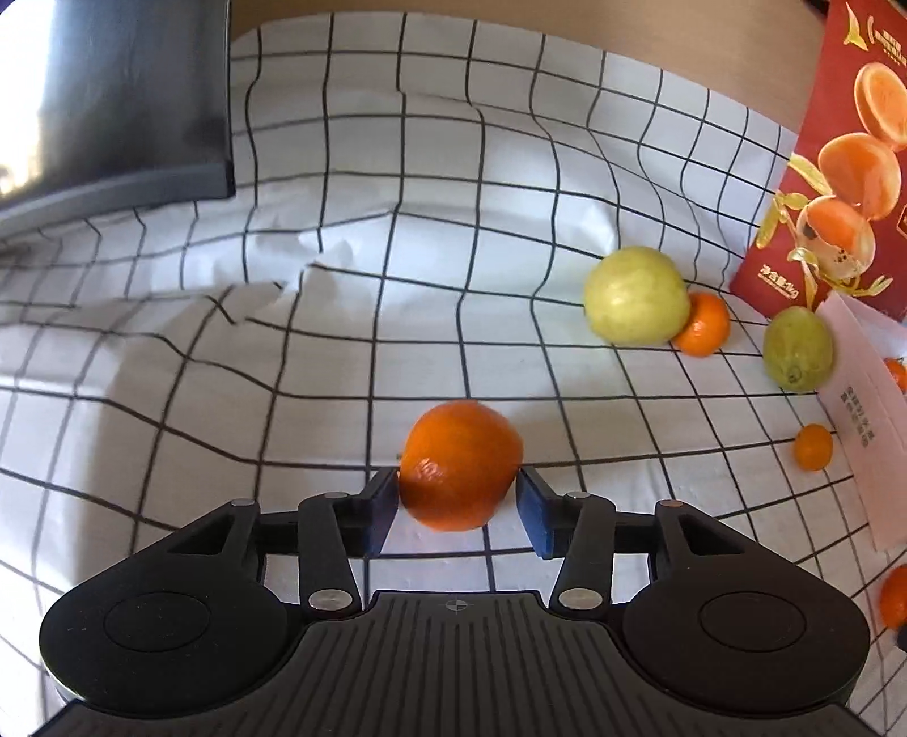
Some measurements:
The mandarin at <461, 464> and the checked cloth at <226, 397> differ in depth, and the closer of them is the mandarin.
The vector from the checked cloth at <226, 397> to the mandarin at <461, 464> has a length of 4.4 in.
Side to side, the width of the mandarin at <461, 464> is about 1.5 in.
